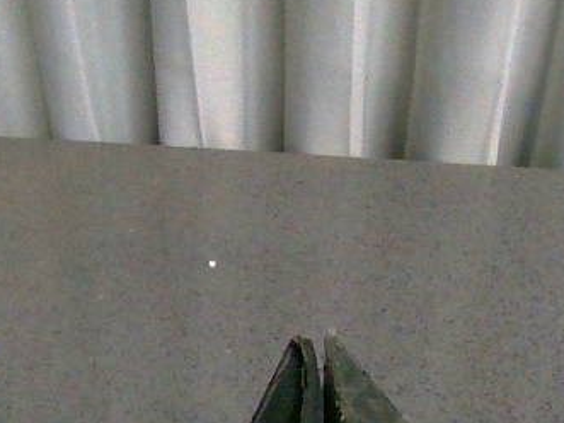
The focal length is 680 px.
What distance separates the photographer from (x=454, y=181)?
2.233 feet

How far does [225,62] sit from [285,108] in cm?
7.9

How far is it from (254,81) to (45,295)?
313mm

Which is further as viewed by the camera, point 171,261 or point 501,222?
point 501,222

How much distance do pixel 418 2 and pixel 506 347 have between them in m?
0.34

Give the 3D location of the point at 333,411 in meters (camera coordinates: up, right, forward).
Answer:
(-0.024, 0.006, 0.081)

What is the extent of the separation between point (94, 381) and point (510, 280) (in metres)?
0.32

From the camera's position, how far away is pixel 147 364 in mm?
441

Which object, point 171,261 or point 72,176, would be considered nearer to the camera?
point 171,261

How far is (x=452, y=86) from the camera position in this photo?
66.4 cm

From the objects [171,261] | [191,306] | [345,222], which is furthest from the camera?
[345,222]

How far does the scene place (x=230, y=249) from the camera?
565 millimetres

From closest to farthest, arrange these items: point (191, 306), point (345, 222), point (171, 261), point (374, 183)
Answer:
point (191, 306) → point (171, 261) → point (345, 222) → point (374, 183)

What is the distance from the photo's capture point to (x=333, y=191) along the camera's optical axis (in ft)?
2.16

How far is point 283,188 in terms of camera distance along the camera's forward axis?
0.67m

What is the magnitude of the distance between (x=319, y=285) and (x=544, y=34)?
34.7 cm

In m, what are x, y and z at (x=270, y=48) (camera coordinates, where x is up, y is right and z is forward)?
(0.162, -0.012, 0.678)

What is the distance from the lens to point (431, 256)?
560 mm

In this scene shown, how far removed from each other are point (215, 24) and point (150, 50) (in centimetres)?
8.4

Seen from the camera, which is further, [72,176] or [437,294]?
[72,176]

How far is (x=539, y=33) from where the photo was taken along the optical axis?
659 mm

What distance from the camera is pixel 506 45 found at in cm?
64.3

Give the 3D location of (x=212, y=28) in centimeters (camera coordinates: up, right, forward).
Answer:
(17.4, -6.7, 64.8)
